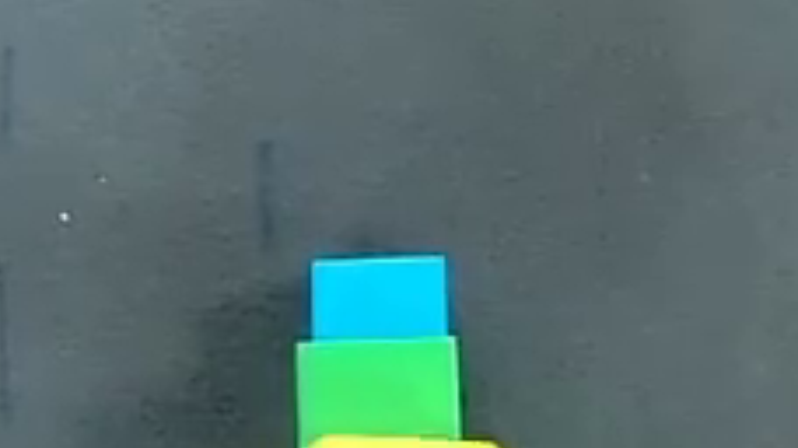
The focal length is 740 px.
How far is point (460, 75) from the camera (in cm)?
20.5
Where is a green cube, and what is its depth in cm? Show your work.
Pixel: (358, 386)
Opposite edges: (297, 395), (455, 391)
Span in the image = sqrt((455 - 297)**2 + (395 - 391)**2) = 158 px
Real span ~ 2.9 cm
Distance = focal length * real span / span in the image = 740 * 2.9 / 158 = 13.6 cm
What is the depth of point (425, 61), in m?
0.206
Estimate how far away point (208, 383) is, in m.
0.192
